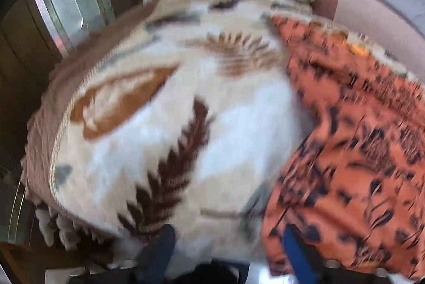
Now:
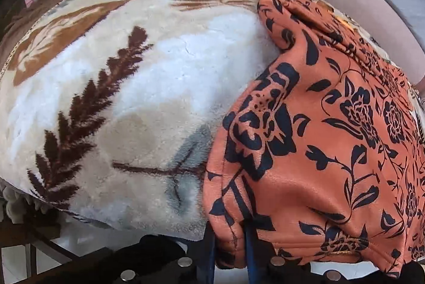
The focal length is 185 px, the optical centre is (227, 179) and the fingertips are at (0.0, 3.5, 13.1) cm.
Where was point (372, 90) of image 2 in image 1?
[387, 123]
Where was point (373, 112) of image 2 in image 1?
[389, 144]
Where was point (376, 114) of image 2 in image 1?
[392, 145]
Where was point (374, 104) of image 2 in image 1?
[390, 136]
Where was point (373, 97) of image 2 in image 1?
[389, 129]
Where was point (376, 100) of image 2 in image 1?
[392, 131]
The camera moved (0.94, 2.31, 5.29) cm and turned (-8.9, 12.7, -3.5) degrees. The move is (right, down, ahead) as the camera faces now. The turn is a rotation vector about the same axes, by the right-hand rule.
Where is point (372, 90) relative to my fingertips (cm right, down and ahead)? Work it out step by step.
Same point in image 1: (387, 123)
Lens distortion: too large to triangulate
Estimated depth ≈ 14.1 cm
Right of the camera ≈ 16.0 cm
Down from the camera ≈ -9.8 cm
Offset = (right, down, depth) − fingertips = (16.0, -9.8, 14.1) − (0.0, 3.5, 13.1) = (16.0, -13.3, 1.0) cm
Between the fingers? no
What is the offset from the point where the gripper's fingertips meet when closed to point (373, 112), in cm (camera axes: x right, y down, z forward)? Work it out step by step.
Same point in image 1: (389, 144)
Lens distortion: too large to triangulate
Estimated depth ≈ 13.9 cm
Right of the camera ≈ 15.1 cm
Down from the camera ≈ -7.0 cm
Offset = (right, down, depth) − fingertips = (15.1, -7.0, 13.9) − (0.0, 3.5, 13.1) = (15.1, -10.5, 0.8) cm
Between the fingers? no
